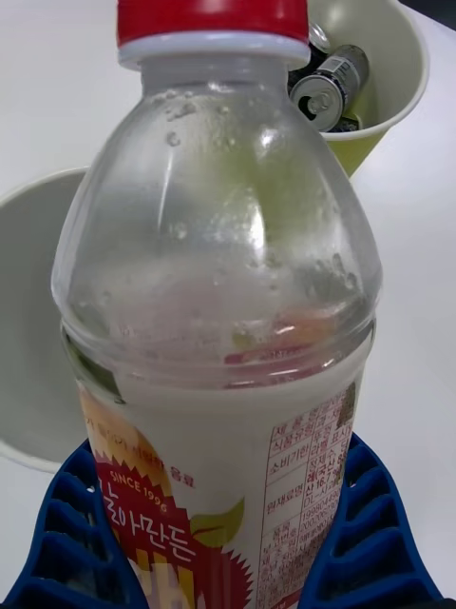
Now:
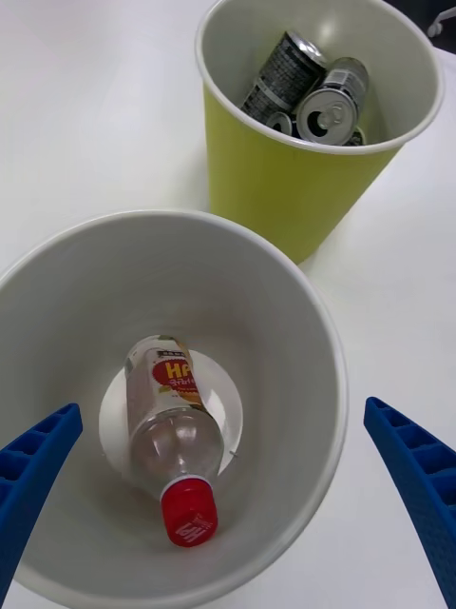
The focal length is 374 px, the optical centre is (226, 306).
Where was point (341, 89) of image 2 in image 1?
[331, 77]
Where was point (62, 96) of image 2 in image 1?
[91, 57]
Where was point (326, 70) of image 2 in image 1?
[326, 56]
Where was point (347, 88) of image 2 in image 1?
[337, 76]
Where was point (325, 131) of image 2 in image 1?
[314, 116]
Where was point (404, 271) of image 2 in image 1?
[391, 259]
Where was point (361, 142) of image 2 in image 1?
[356, 129]
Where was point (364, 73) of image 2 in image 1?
[362, 62]
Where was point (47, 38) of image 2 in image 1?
out of view
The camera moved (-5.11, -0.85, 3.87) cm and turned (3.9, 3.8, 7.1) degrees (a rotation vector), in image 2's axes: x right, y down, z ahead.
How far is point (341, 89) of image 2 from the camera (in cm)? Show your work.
Same point in image 1: (331, 77)
Lens distortion: small
Corrected for the turn = (331, 77) rotated by (-3.9, -3.8, -7.1) degrees = (275, 104)
Parallax in x = 275 − 341 = -66 px
Pixels from centre = 275 − 226 = 49 px
Depth = (focal length × move right − pixels from centre × move ahead) ÷ parallax = (374 × (-5.11) − 49 × 3.87) ÷ (-66) = (-1911.14 − 189.63) ÷ (-66) = -2100.77 ÷ (-66) = 31.8 cm
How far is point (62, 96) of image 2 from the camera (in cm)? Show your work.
Same point in image 1: (91, 57)
Lens distortion: small
Corrected for the turn = (91, 57) rotated by (-3.9, -3.8, -7.1) degrees = (40, 105)
Parallax in x = 40 − 62 = -22 px
Pixels from centre = 40 − 226 = -186 px
Depth = (focal length × move right − pixels from centre × move ahead) ÷ parallax = (374 × (-5.11) − (-186) × 3.87) ÷ (-22) = (-1911.14 − (-719.82)) ÷ (-22) = -1191.32 ÷ (-22) = 54.2 cm
